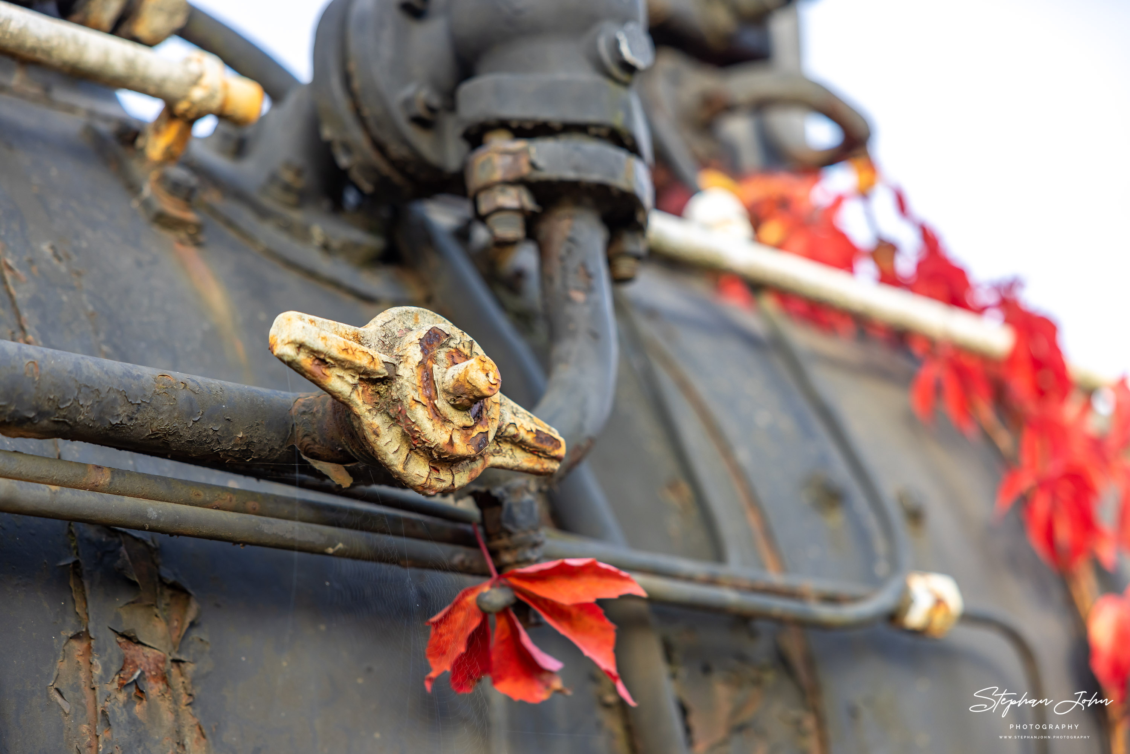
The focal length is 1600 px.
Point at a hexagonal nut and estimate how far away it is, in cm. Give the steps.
Pixel: (929, 604)
Edges: (900, 627), (955, 581)
Apparent size = sqrt((955 - 900)**2 + (627 - 581)**2) = 72 px
Actual size ~ 5.3 cm
Depth = focal length * actual size / apparent size = 1600 * 5.3 / 72 = 117.8 cm
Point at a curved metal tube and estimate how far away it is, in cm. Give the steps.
Pixel: (576, 327)
Edges: (574, 205), (579, 460)
Apparent size = sqrt((579 - 574)**2 + (460 - 205)**2) = 255 px
Actual size ~ 16.0 cm
Depth = focal length * actual size / apparent size = 1600 * 16.0 / 255 = 100.4 cm
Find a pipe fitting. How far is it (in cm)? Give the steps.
Pixel: (417, 397)
Edges: (275, 322), (555, 469)
Apparent size = sqrt((555 - 275)**2 + (469 - 322)**2) = 316 px
Actual size ~ 15.9 cm
Depth = focal length * actual size / apparent size = 1600 * 15.9 / 316 = 80.5 cm
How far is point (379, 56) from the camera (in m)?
1.03
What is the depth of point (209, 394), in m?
0.81
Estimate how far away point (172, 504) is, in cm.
82.7
